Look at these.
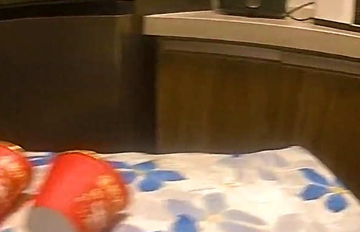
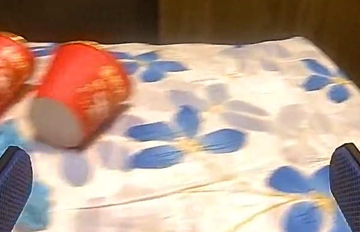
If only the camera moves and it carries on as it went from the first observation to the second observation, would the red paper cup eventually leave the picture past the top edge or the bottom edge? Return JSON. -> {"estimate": "the top edge"}
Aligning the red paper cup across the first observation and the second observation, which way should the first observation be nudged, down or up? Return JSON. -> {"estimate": "up"}
